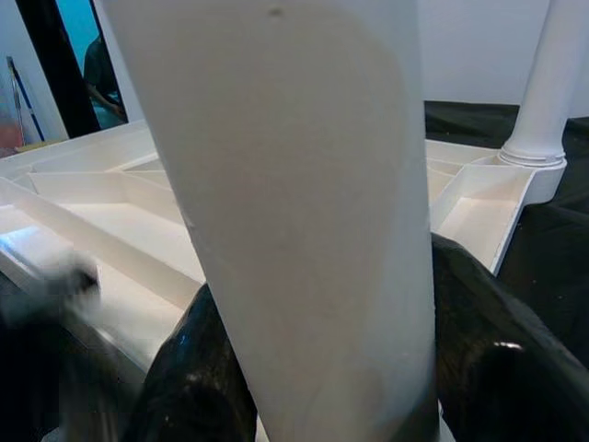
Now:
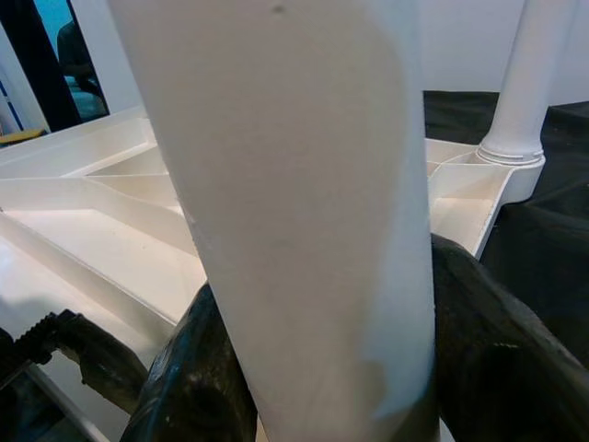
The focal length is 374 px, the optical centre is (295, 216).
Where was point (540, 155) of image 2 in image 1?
[562, 157]
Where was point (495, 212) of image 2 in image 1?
[518, 212]
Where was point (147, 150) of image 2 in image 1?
hidden
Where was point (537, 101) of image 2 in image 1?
[559, 106]
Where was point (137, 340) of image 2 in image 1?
hidden
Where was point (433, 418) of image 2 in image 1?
on the gripper
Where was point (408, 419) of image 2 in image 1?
on the gripper
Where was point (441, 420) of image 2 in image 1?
on the gripper
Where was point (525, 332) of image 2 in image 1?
on the gripper
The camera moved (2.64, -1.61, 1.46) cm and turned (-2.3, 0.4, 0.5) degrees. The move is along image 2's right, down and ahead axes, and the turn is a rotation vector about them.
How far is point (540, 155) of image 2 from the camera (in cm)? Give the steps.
Match in image 1: (562, 157)
Lens distortion: small
Corrected for the turn = (562, 157) rotated by (2.3, -0.4, -0.5) degrees = (559, 140)
Parallax in x = 559 - 540 = 19 px
Pixels from centre = 559 - 295 = 264 px
Depth = (focal length * move right - pixels from centre * move ahead) / parallax = (374 * 2.64 - 264 * 1.46) / 19 = (987.36 - 385.44) / 19 = 601.92 / 19 = 31.7 cm
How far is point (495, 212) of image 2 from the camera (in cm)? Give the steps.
Match in image 1: (518, 212)
Lens distortion: small
Corrected for the turn = (518, 212) rotated by (2.3, -0.4, -0.5) degrees = (515, 195)
Parallax in x = 515 - 495 = 20 px
Pixels from centre = 515 - 295 = 220 px
Depth = (focal length * move right - pixels from centre * move ahead) / parallax = (374 * 2.64 - 220 * 1.46) / 20 = (987.36 - 321.2) / 20 = 666.16 / 20 = 33.3 cm
